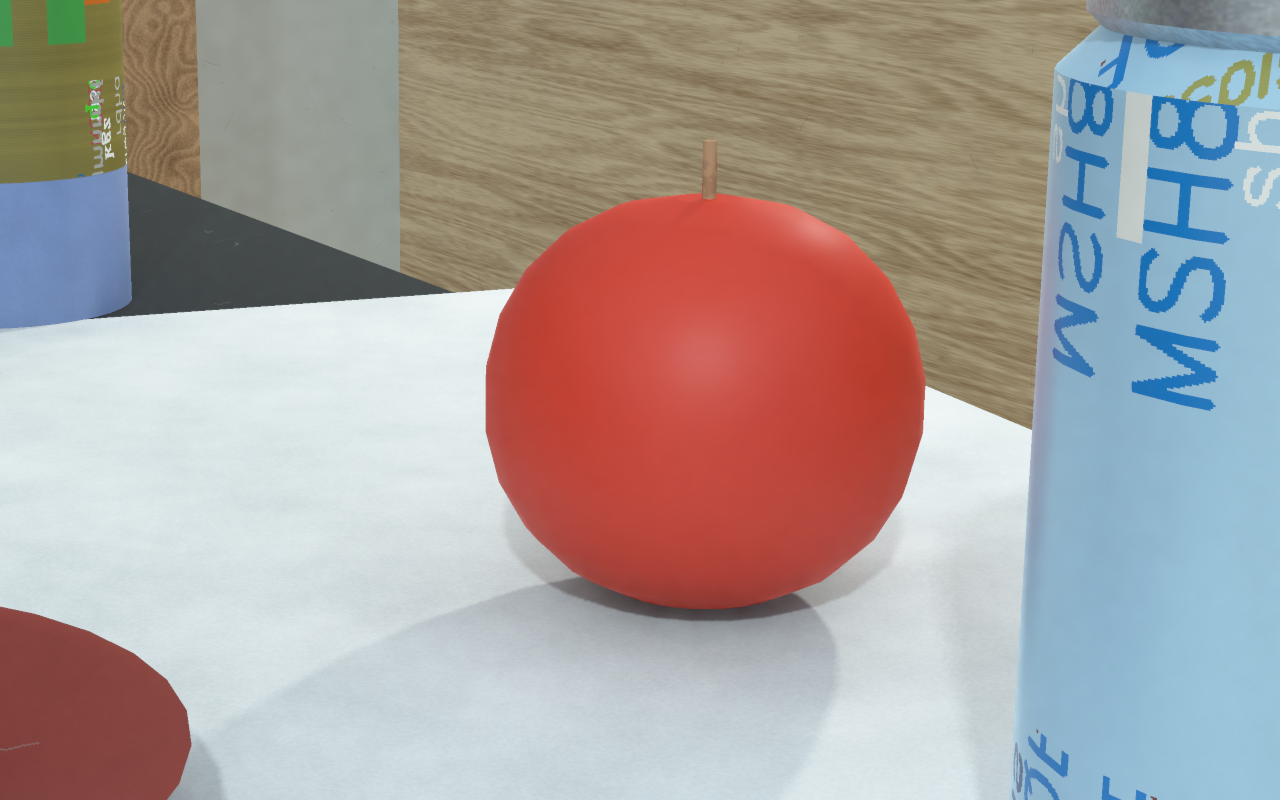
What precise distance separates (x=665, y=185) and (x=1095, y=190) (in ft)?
3.146

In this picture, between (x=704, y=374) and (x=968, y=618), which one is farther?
(x=968, y=618)

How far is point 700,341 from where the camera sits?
37.2 centimetres

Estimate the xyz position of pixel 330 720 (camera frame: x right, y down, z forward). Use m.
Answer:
(-0.048, 0.050, 0.356)

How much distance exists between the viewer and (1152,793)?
0.831 ft

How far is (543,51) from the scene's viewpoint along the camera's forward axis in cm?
129.5

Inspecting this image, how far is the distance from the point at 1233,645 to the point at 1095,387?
3.2 cm

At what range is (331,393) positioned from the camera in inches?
22.04

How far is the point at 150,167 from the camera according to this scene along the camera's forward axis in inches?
78.52

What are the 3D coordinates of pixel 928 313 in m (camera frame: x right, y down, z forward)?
(0.131, -0.039, 1.034)

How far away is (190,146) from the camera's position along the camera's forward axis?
2010 mm

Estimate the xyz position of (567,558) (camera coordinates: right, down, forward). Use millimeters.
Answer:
(-13, 28, 397)

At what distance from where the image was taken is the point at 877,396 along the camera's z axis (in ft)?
1.258

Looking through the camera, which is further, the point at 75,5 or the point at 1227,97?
the point at 75,5

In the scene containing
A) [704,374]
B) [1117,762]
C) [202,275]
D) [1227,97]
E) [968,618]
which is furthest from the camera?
[202,275]

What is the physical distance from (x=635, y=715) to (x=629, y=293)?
0.230 feet

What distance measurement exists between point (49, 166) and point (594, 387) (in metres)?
0.295

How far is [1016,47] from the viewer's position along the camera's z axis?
0.964 metres

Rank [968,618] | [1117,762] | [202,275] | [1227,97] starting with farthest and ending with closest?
1. [202,275]
2. [968,618]
3. [1117,762]
4. [1227,97]

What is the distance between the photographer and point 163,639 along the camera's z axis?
0.390 metres

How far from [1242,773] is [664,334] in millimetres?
151

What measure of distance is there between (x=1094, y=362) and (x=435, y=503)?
0.238 meters

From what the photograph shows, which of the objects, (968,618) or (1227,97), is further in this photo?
(968,618)
